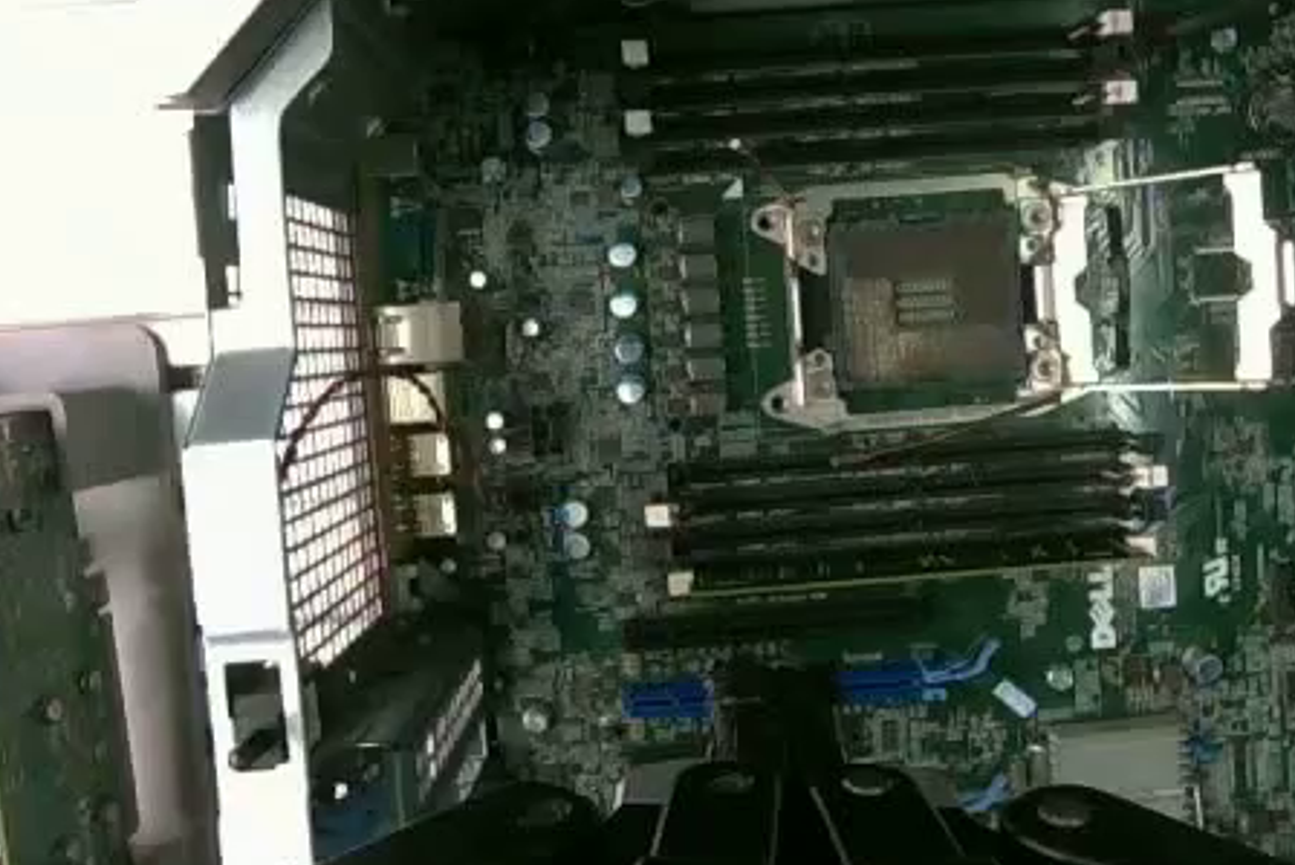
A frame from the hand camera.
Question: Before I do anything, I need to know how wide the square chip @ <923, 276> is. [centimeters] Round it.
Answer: 6 centimeters, roughly.

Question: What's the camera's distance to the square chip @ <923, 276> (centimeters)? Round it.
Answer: Close to 35 centimeters.

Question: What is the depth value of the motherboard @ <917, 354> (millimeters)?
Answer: I'd say 348 millimeters.

